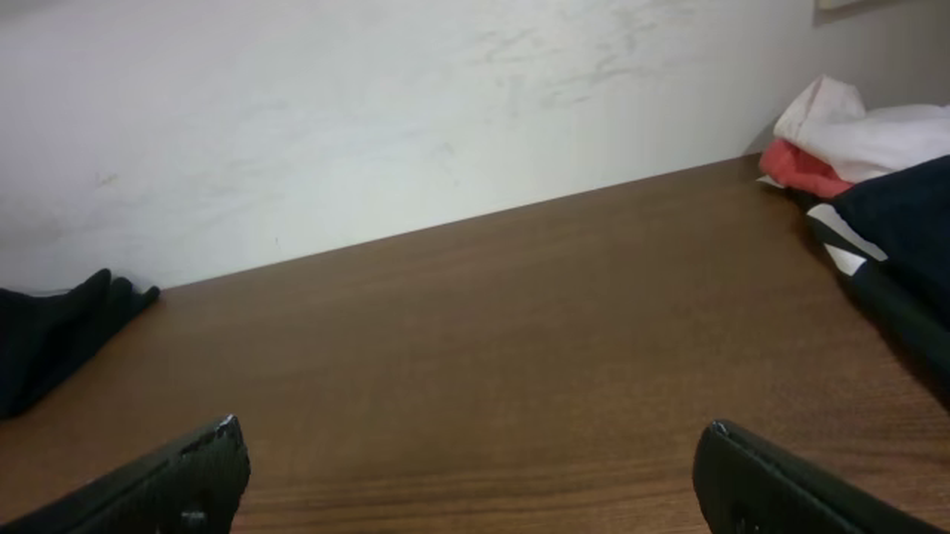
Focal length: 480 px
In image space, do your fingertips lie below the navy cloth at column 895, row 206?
Yes.
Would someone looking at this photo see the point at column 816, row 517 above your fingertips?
No.
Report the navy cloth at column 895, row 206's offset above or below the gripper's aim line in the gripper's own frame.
The gripper's vertical error to the navy cloth at column 895, row 206, expressed in its own frame, is 3.2 cm down.
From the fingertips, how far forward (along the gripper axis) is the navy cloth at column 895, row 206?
The approach depth from the fingertips to the navy cloth at column 895, row 206 is about 25.8 cm.
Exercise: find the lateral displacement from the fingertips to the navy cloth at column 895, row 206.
The left/right gap between the gripper fingers and the navy cloth at column 895, row 206 measures 30.2 cm right.
